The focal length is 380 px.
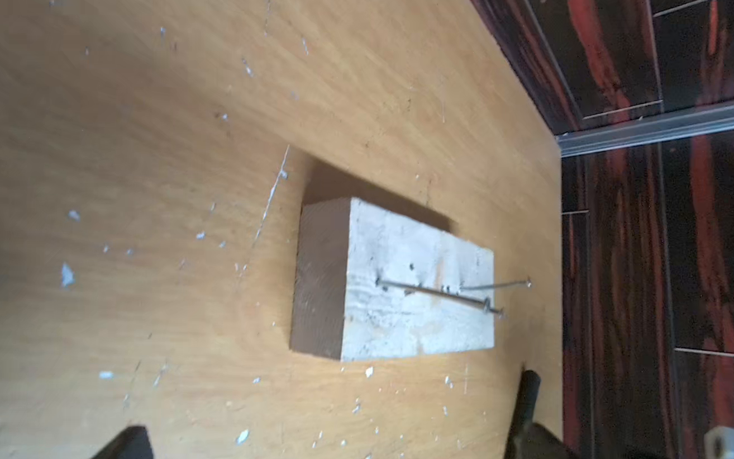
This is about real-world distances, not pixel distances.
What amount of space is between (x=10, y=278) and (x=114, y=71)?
0.269ft

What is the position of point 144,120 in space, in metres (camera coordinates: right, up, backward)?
(-0.095, 0.043, -0.149)

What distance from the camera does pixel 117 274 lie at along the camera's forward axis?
5.41 inches

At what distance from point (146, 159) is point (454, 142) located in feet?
1.01

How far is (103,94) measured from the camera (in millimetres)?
137

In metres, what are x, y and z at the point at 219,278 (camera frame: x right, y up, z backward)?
(-0.072, -0.022, -0.174)

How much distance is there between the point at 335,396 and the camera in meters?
0.23

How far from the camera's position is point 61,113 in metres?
0.12

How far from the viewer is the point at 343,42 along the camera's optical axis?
0.26m

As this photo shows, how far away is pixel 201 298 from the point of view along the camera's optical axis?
16.6 cm

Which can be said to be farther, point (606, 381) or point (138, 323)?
point (606, 381)

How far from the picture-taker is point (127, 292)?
0.14 m

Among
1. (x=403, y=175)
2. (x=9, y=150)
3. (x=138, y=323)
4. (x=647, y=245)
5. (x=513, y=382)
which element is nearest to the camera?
(x=9, y=150)

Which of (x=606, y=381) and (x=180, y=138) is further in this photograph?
(x=606, y=381)

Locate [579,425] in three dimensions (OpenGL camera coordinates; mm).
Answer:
(357, -314, -692)

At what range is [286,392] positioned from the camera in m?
0.20

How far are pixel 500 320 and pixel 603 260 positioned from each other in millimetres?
375

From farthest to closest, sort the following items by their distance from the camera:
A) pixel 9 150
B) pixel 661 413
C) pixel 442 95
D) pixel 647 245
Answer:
1. pixel 647 245
2. pixel 661 413
3. pixel 442 95
4. pixel 9 150

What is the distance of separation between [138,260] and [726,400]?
797 mm

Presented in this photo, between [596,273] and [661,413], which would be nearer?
[661,413]

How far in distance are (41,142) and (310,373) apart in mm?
167

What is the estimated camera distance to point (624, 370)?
0.68 metres

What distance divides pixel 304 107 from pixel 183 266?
0.381 feet
